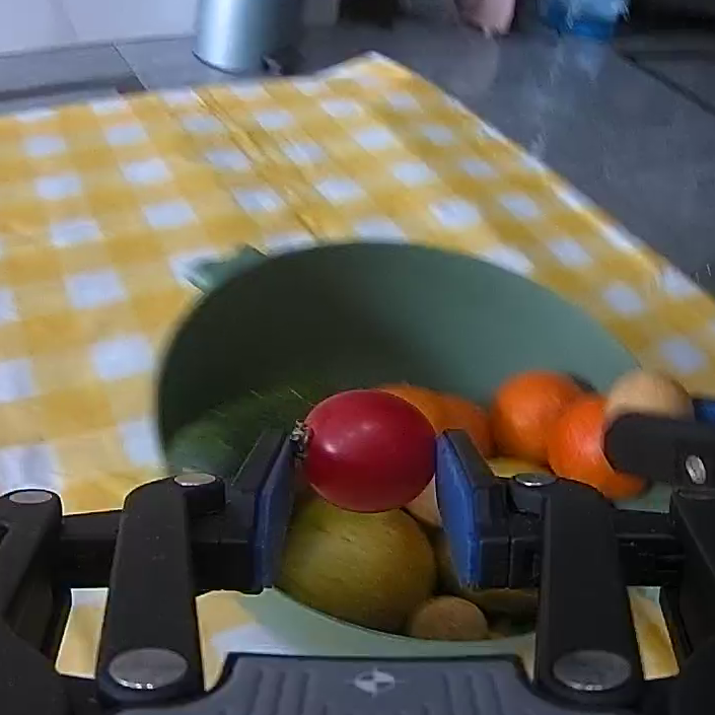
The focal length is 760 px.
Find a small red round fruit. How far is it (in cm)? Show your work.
Location: (371, 444)
Edges: (369, 390), (369, 511)
Span in pixels = 511 − 390 = 121 px
Physical span ≈ 2.5 cm
Depth = focal length × physical span / span in pixels = 760 × 2.5 / 121 = 15.7 cm
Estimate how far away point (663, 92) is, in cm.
214.2
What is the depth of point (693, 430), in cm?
17.8
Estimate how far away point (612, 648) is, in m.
0.063
